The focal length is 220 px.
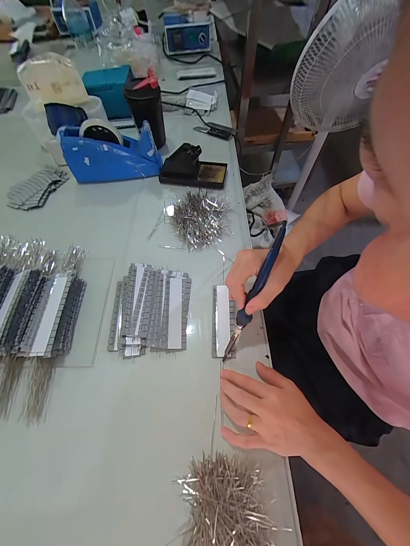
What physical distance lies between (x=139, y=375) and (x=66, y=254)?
0.898 ft

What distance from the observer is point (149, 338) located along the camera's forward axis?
14.14 inches

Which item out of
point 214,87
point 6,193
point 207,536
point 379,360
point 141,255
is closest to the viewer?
point 207,536

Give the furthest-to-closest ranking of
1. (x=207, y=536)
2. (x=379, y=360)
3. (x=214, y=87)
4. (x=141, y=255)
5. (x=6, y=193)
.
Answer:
(x=214, y=87) > (x=6, y=193) > (x=141, y=255) > (x=379, y=360) > (x=207, y=536)

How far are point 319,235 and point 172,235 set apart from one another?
287 mm

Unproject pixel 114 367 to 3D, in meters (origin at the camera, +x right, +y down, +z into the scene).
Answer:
(-0.147, 0.153, 0.360)

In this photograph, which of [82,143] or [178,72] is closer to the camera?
[82,143]

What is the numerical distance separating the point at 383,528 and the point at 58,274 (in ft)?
1.84

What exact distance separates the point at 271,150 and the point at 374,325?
1.30 m

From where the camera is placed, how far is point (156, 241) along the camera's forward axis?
473 millimetres

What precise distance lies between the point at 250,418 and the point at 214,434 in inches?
2.49

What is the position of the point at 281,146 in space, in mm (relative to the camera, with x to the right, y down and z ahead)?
(456, -753, 1321)

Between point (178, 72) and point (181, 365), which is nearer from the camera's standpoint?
point (181, 365)

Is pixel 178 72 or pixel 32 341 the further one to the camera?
pixel 178 72

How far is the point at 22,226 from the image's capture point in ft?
1.62

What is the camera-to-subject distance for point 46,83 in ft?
1.69

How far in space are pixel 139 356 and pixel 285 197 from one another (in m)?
1.64

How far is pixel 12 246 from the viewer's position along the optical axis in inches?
16.83

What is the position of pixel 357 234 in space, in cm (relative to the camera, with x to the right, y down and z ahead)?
(34.6, -8.8, 50.4)

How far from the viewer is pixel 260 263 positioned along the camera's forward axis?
1.005 feet

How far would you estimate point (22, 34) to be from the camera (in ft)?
2.69

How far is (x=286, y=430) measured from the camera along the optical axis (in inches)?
11.08

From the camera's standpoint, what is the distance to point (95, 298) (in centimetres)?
41.3
